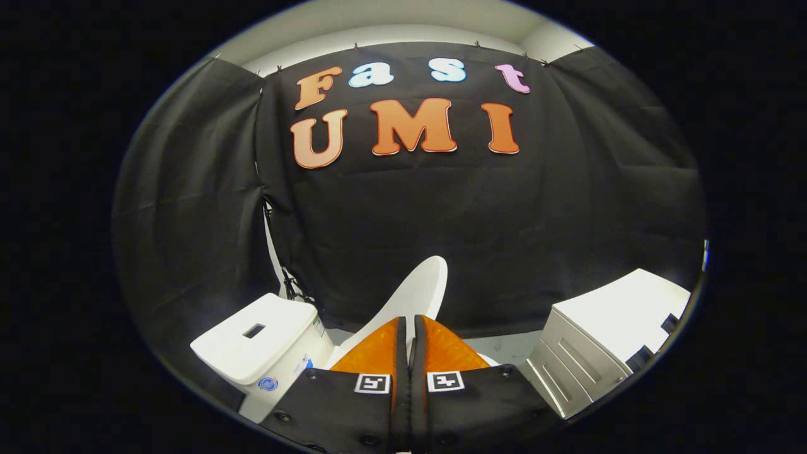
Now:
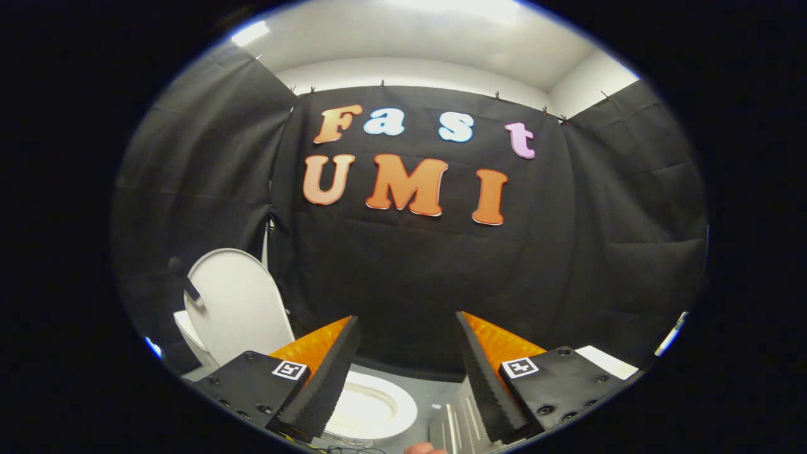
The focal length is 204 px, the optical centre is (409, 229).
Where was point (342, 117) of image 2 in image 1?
[321, 80]
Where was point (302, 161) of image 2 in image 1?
[287, 131]
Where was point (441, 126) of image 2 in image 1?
[432, 70]
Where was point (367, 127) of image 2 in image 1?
[352, 83]
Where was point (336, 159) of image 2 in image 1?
[326, 117]
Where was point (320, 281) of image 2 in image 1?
[340, 252]
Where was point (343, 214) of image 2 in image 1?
[349, 170]
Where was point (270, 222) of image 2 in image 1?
[266, 205]
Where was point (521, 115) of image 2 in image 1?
[505, 58]
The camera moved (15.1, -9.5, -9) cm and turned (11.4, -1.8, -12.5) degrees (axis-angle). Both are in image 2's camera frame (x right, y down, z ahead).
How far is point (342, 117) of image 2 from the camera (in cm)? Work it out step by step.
In image 1: (321, 80)
Lens distortion: too large to triangulate
Depth ≈ 106.3 cm
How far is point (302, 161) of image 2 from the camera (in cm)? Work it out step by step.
In image 1: (287, 131)
Lens distortion: too large to triangulate
Depth ≈ 111.0 cm
